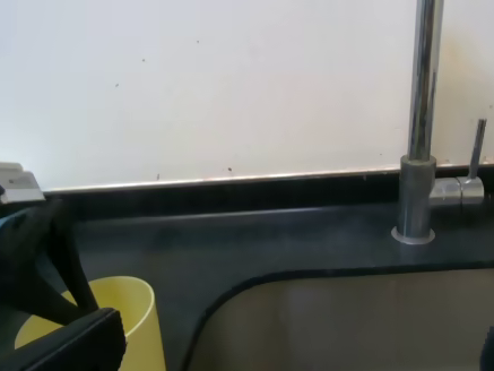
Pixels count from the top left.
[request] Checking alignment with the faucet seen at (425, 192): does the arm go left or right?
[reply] Looks like right.
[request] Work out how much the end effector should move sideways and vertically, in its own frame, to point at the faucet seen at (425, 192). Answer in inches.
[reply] Move 4.9 inches to the right and 3.9 inches down.
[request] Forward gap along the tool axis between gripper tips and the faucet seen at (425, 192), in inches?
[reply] Approximately 11.1 inches.
